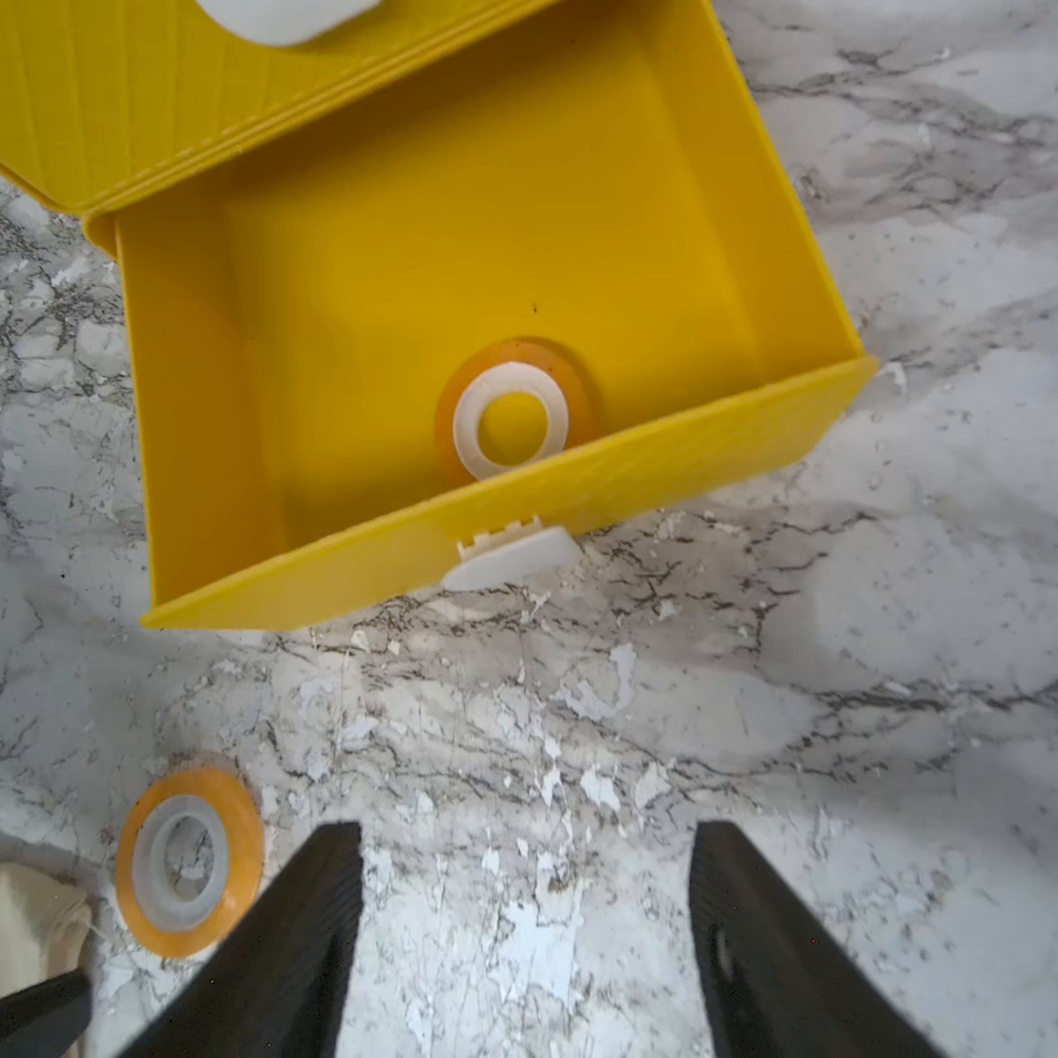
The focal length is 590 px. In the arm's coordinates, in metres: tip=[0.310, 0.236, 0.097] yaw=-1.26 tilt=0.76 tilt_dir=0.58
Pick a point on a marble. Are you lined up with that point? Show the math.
Marble: at (977, 651)
Spot straight below the gripper: (584, 786)
Error right in the image ≈ 0.108 m
Error up in the image ≈ 0.036 m
Image right, in the arm's axes = (cos(yaw), sin(yaw)) = (cos(-1.26), sin(-1.26)) = (0.306, -0.952)
Image up, in the arm's axes = (-sin(yaw), cos(yaw)) = (0.952, 0.306)
Move = error right × image right + error up × image up = 0.108 × (0.306, -0.952) + 0.036 × (0.952, 0.306) = (0.067, -0.092) m
Target = tip + move = (0.310, 0.236) + (0.067, -0.092) = (0.377, 0.144) m
Length of the move = √(0.067² + (-0.092)²) = 0.114 m
Lined up (within 0.02 m)? 0.114 ≥ 0.02, so no
